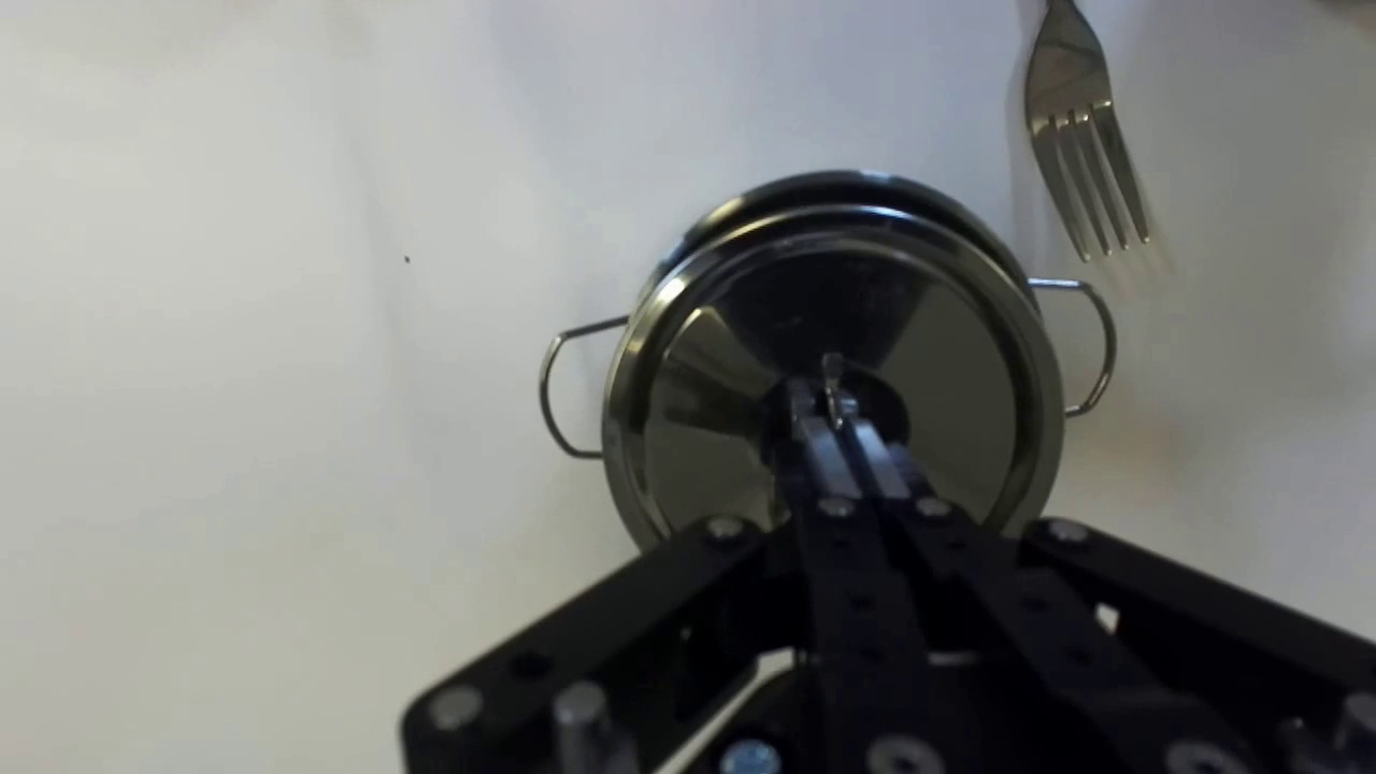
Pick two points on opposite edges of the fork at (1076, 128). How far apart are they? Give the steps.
Physical span ≈ 2.4 cm
Edges: (1031, 141), (1116, 118)
Span in pixels = √((1116 - 1031)² + (141 - 118)²) = 88 px
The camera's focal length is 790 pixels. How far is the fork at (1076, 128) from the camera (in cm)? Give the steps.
Depth = focal length · physical span / span in pixels = 790 · 2.4 / 88 = 21.5 cm
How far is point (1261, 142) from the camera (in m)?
0.227
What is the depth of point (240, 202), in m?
0.232
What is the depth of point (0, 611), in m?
0.270
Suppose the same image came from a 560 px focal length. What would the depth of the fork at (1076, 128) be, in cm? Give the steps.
Depth = focal length · physical span / span in pixels = 560 · 2.4 / 88 = 15.3 cm
